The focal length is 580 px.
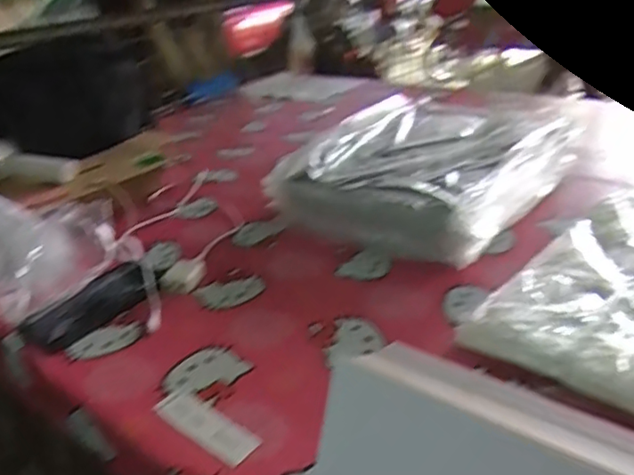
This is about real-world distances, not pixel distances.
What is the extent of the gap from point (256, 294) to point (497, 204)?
30.4 centimetres

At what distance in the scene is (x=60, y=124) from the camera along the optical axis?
1028 mm

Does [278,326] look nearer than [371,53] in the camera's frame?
Yes

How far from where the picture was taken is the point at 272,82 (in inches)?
62.84

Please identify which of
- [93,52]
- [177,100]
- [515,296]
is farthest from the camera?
[177,100]

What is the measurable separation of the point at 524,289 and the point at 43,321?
0.516 meters

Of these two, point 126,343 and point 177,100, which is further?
point 177,100

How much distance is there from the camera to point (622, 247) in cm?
64.4

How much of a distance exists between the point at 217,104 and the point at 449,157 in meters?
0.852

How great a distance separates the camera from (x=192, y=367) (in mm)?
564

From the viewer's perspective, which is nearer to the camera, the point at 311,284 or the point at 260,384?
the point at 260,384

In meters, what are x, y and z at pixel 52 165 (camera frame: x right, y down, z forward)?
(-0.398, -0.108, 0.849)

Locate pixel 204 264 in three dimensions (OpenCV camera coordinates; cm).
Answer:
(-14.0, 3.4, 71.3)

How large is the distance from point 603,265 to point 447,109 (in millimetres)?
457

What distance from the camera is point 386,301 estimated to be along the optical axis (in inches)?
25.72

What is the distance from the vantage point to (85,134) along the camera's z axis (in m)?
1.098

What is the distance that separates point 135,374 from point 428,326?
0.992 ft

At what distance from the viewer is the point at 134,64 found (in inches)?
39.46

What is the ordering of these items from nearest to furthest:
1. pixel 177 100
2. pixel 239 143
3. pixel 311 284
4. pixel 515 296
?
1. pixel 515 296
2. pixel 311 284
3. pixel 239 143
4. pixel 177 100

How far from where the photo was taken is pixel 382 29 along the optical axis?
2.117m

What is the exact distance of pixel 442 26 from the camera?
225.3cm

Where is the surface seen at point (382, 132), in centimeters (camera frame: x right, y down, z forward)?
(10.3, -16.5, 92.7)

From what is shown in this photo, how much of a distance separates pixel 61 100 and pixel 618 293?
34.61 inches
